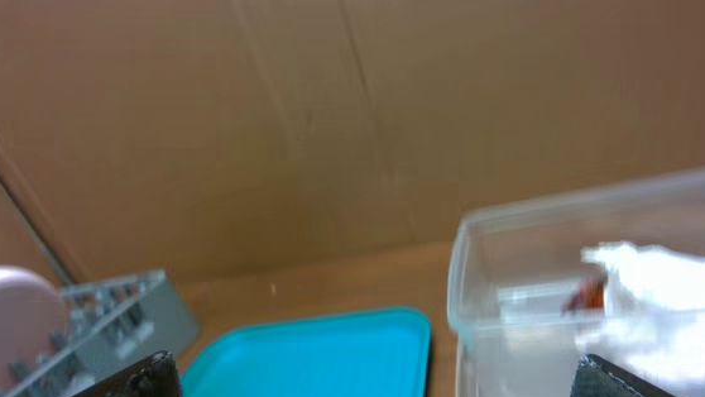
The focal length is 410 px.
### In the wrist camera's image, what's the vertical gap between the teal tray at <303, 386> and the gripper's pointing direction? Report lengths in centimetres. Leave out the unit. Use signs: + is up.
-26.6

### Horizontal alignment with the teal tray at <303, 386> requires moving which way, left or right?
left

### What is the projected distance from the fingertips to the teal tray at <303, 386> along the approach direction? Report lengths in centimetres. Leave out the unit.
25.2

